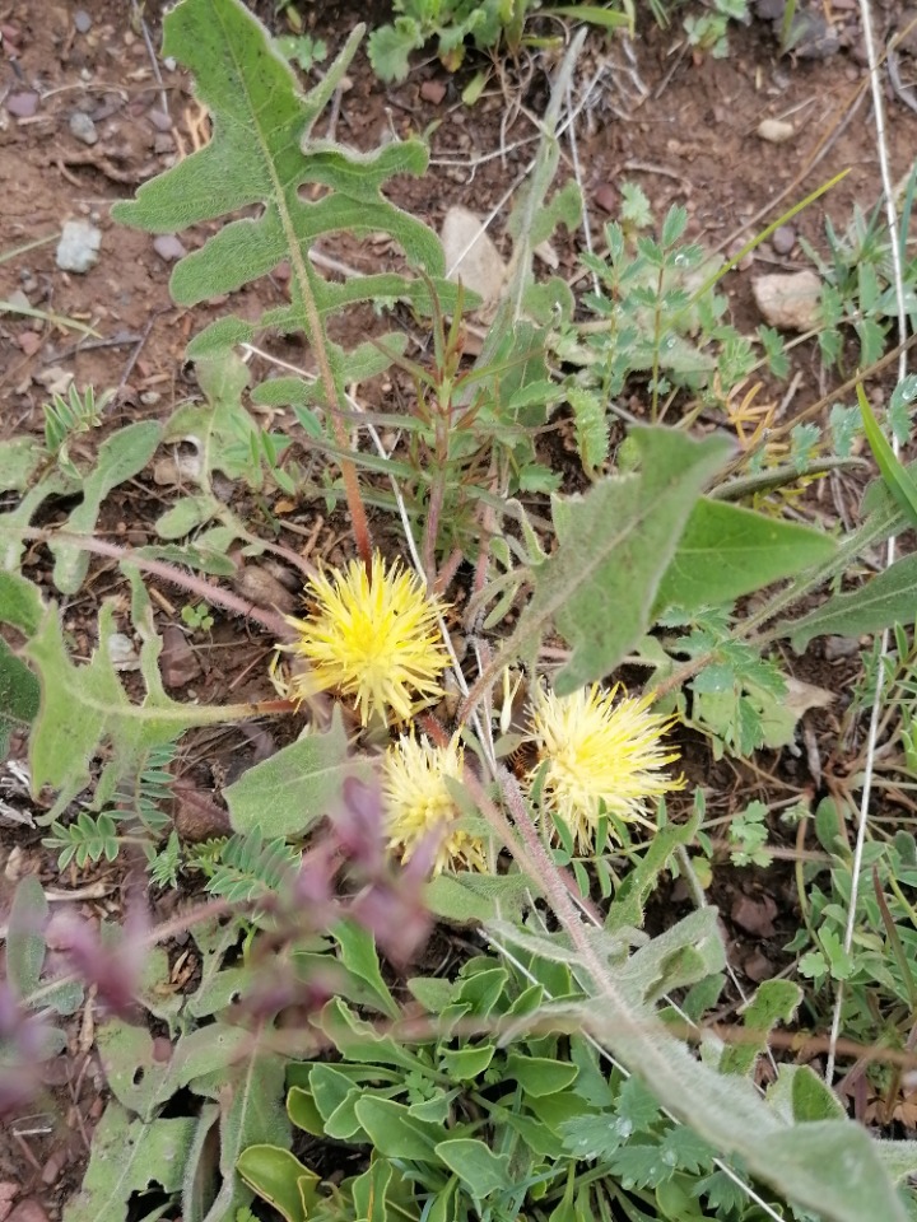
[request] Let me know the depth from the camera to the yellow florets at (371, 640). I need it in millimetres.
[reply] 326 mm
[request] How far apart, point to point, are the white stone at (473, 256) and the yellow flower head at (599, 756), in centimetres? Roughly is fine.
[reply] 15 cm
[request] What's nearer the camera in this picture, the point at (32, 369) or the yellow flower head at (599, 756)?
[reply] the yellow flower head at (599, 756)
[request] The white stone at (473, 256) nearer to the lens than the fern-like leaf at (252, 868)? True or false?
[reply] false
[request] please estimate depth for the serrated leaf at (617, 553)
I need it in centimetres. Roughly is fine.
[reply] 26 cm
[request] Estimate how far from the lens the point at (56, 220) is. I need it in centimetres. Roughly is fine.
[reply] 39 cm
